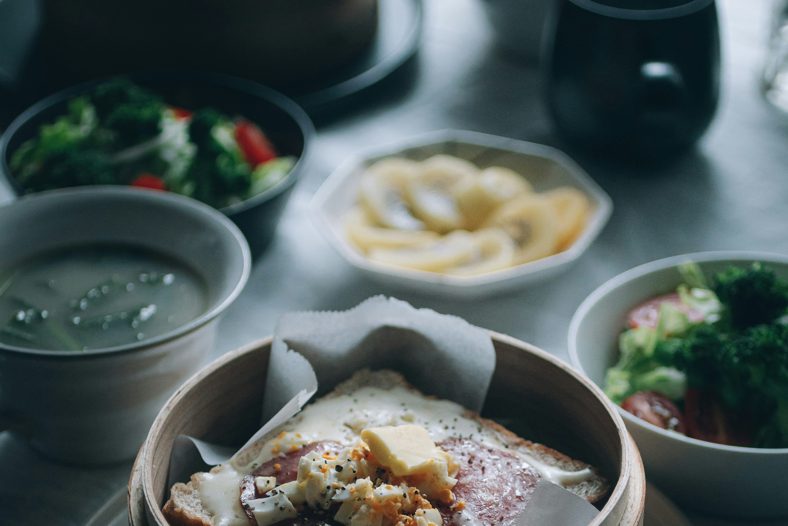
Calculate the distance from the white bowl of salad seen at (754,377) to the white ceramic mug seen at (71,379). In centimeters, please. 27.5 cm.
Calculate the distance from the open-faced sandwich seen at (372,492) to the spot at pixel (136,139). In centimeters, please. 32.1 cm.
Calculate the distance from the spot at pixel (783,94) to the spot at pixel (43,316). In centimeters, please. 45.0 cm.
Which is nearer to us in this shot, the spot at pixel (136,139) or the open-faced sandwich seen at (372,492)? The open-faced sandwich seen at (372,492).
Given the spot at pixel (315,500) and the spot at pixel (783,94), return the one closer to the camera. The spot at pixel (315,500).
What's the z-distance of the white ceramic mug from the camera (centimeters)? 64.7 cm.
The white bowl of salad seen at (754,377) closer than 31 cm to the lens? No.
Give me the range from the camera to the spot at pixel (43,316). In centimeters, please. 70.1 cm.
